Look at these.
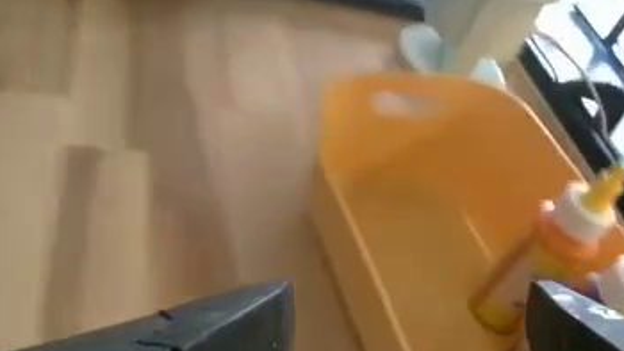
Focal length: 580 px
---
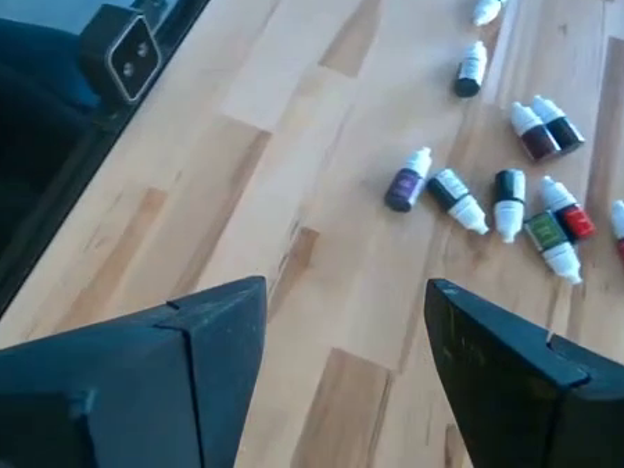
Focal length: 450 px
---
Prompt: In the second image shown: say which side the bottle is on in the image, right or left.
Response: right

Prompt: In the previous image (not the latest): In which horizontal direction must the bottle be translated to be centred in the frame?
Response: left

